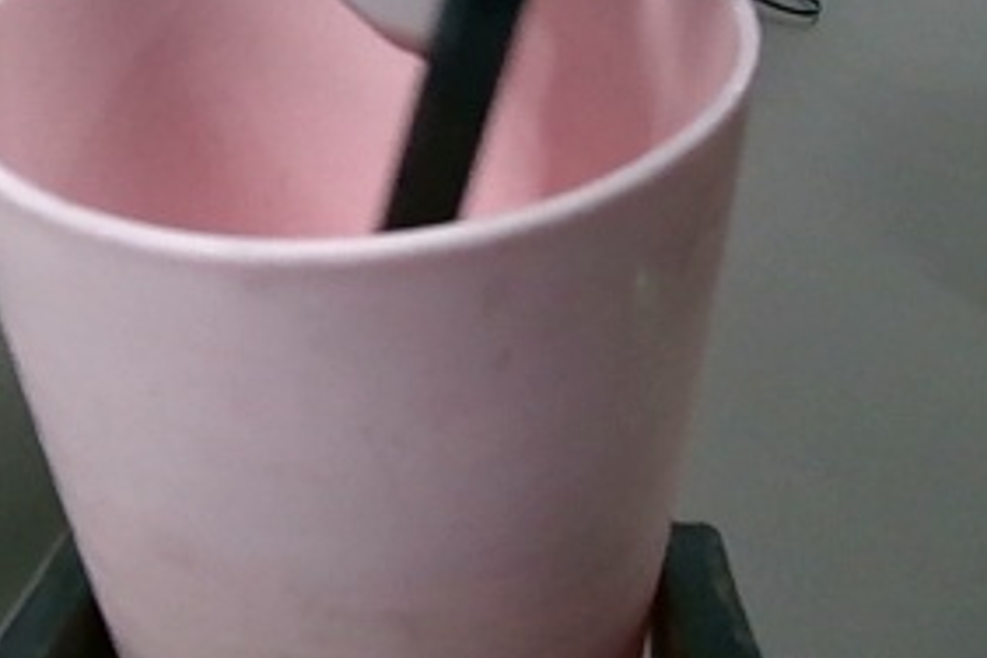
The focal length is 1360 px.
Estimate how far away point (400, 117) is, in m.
0.15
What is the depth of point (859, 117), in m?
0.95
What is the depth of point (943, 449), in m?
0.71
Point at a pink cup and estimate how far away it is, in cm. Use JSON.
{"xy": [365, 463], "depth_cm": 9.7}
